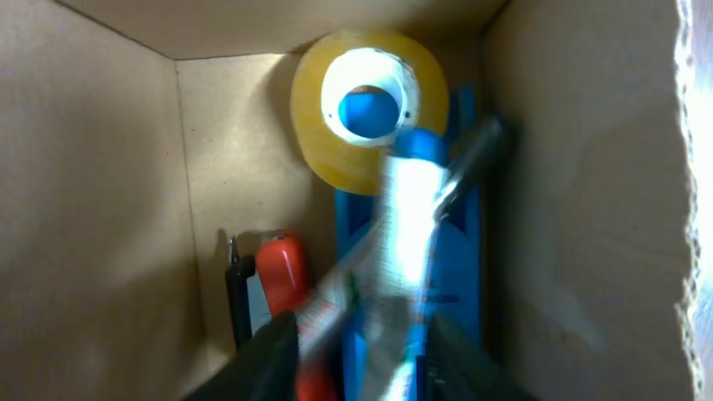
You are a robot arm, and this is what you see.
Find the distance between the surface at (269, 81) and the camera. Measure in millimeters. 153 mm
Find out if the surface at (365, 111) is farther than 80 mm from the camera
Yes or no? yes
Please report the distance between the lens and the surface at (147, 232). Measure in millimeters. 133 mm
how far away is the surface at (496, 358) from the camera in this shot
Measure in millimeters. 145 mm
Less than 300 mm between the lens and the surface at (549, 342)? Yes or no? yes
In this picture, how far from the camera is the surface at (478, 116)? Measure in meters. 0.12 m
